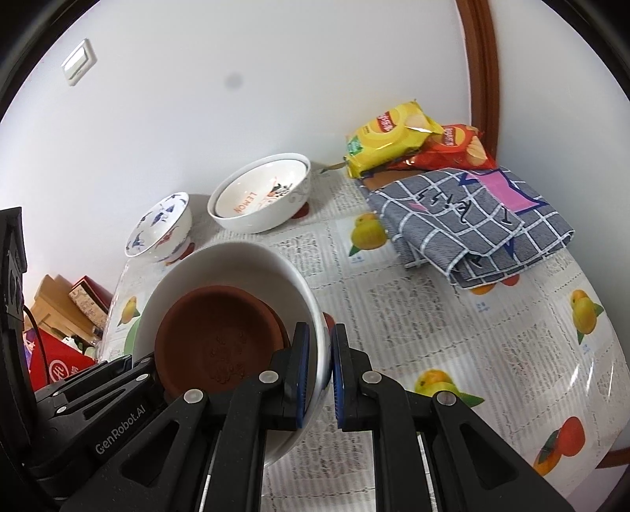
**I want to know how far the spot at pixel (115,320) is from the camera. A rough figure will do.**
Looks like 39cm.

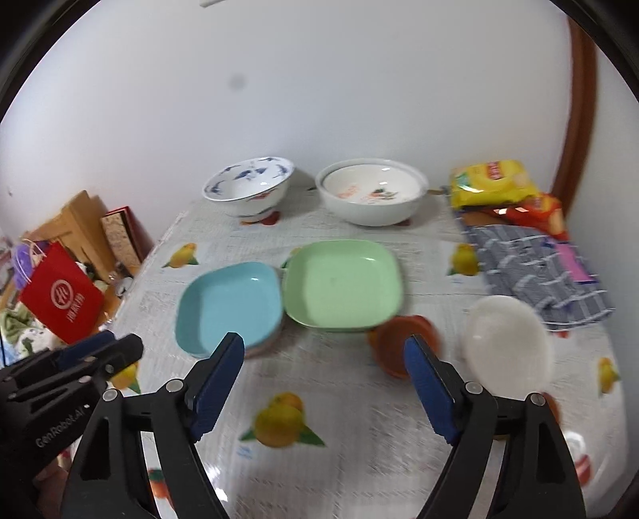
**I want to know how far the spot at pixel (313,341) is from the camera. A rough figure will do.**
Looks like 28cm.

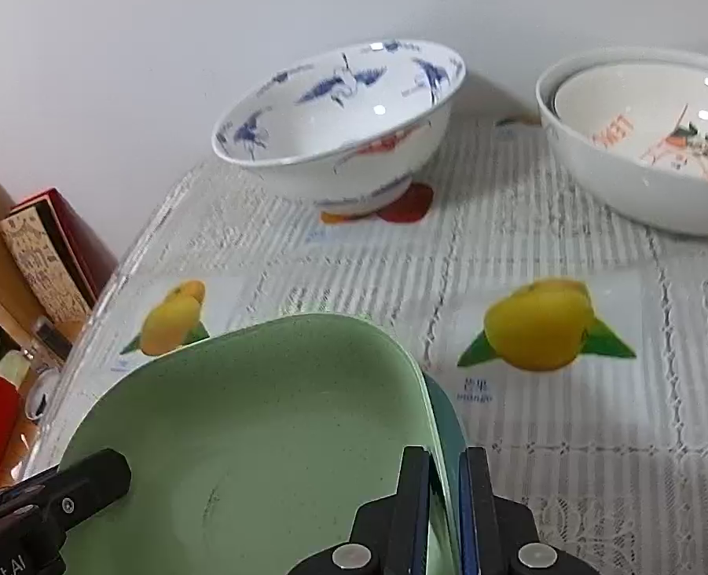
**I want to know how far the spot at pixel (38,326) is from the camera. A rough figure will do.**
Looks like 54cm.

